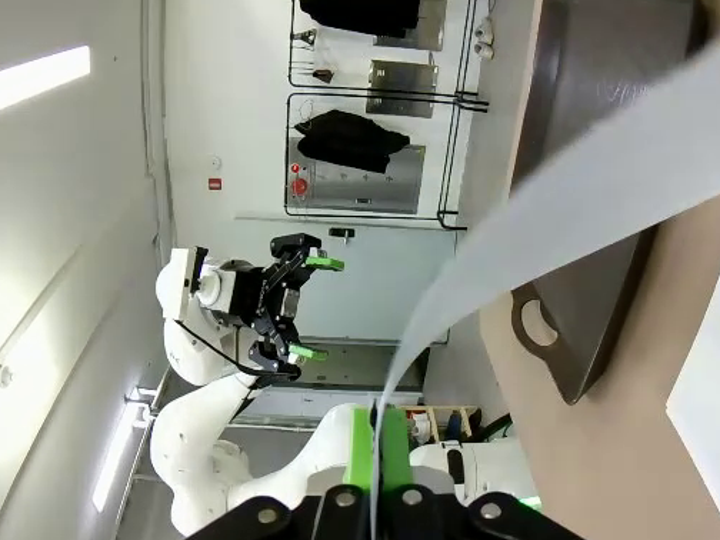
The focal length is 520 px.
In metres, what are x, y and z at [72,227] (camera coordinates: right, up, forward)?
(-1.783, 0.267, 2.849)

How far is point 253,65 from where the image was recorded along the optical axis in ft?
12.148

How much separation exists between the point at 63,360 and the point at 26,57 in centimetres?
176.9

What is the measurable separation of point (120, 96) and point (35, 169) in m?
1.139

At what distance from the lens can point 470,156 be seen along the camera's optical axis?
402.5 cm

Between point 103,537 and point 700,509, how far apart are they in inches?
141.79

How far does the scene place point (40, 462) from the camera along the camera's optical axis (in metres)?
2.417

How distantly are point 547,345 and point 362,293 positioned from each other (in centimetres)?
431.9

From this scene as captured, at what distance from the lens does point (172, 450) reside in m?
0.807

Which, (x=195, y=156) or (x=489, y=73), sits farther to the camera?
(x=195, y=156)

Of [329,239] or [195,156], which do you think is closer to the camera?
[195,156]

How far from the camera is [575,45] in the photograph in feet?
1.600

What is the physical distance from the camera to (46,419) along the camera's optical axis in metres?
2.530

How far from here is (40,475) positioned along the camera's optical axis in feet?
7.897

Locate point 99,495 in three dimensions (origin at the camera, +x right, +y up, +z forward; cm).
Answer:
(-181.3, -153.7, 301.0)

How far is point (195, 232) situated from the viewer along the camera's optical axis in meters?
4.500

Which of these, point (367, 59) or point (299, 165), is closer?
point (367, 59)

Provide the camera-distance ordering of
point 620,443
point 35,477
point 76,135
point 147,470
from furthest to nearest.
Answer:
point 147,470 → point 76,135 → point 35,477 → point 620,443

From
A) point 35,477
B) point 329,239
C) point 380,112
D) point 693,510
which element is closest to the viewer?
point 693,510

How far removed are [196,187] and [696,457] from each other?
14.406 ft

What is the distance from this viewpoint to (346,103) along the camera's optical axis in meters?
3.869

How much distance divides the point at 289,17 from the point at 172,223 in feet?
6.845

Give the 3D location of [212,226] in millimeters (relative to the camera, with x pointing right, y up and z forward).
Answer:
(-1322, 391, 4480)
